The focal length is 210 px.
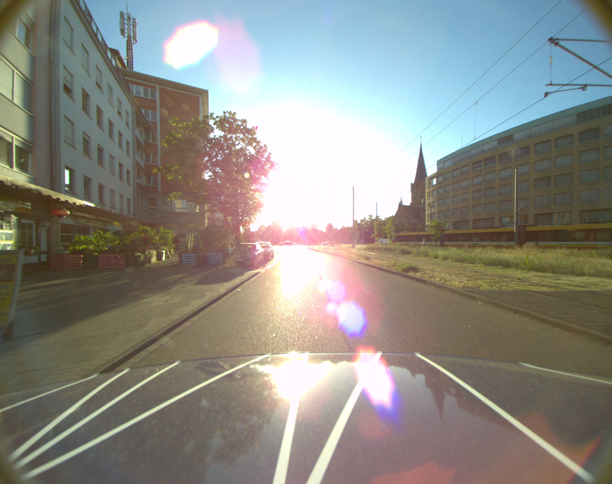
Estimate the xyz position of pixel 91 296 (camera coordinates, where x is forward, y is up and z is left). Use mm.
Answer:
(6859, -1644, 6875)

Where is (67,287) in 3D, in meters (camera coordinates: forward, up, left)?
(7.93, -1.57, 8.85)

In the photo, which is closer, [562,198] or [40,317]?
[40,317]

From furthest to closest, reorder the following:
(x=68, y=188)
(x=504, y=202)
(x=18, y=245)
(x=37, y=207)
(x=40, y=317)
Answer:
(x=504, y=202) → (x=68, y=188) → (x=37, y=207) → (x=18, y=245) → (x=40, y=317)

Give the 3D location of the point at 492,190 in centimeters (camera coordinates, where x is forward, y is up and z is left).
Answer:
(4959, 1252, -4285)

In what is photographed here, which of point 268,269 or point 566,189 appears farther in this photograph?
point 566,189

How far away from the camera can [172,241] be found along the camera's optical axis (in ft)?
59.4

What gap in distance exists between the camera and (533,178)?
142 ft

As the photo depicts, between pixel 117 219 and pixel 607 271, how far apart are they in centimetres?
3114

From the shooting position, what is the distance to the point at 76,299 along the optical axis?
254 inches

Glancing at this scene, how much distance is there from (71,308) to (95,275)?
644 cm

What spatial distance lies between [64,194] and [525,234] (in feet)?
157

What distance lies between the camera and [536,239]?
28.7 metres

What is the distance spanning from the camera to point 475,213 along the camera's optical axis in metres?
53.0

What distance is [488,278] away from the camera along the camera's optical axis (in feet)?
28.2

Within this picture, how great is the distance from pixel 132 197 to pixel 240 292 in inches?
928

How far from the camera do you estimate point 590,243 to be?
24975 mm

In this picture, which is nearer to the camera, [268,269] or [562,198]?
[268,269]

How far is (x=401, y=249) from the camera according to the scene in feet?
73.1

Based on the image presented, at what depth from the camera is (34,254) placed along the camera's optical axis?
10014 millimetres

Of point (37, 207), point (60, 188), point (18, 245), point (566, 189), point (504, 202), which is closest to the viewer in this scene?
point (18, 245)

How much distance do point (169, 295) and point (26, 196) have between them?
8.68 m

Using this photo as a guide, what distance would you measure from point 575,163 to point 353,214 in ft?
135
